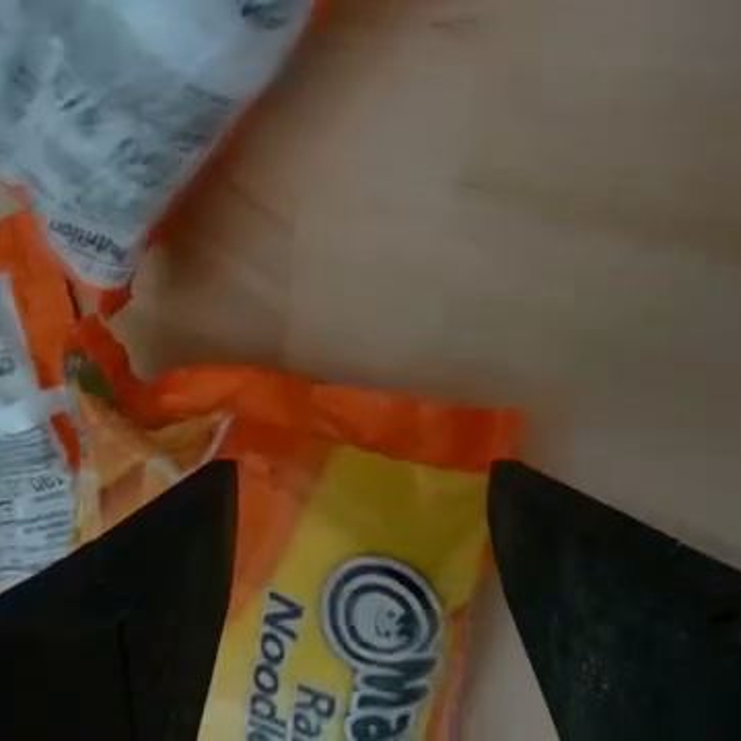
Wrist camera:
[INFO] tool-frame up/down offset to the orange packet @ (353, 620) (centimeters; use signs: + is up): -3.7
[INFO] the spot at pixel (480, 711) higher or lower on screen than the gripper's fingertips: lower
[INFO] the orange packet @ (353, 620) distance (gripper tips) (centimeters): 4.0
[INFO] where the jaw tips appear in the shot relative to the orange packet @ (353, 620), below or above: above
